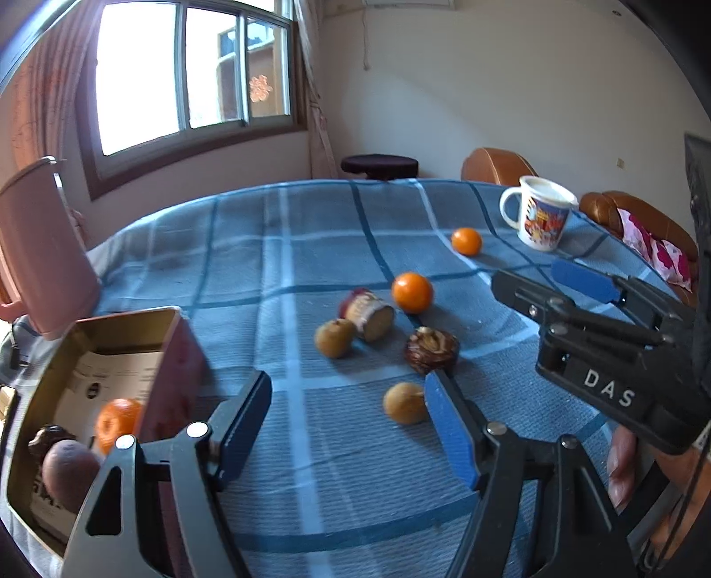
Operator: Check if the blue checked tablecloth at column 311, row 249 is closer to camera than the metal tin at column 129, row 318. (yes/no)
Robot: no
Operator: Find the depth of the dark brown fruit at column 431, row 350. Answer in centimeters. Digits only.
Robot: 17.2
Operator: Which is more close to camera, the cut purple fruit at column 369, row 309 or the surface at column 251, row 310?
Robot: cut purple fruit at column 369, row 309
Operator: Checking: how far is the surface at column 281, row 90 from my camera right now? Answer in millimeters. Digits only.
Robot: 1615
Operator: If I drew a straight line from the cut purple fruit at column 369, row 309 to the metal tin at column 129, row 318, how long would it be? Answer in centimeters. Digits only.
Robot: 19.6
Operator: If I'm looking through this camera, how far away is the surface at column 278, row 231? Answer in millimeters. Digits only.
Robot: 329
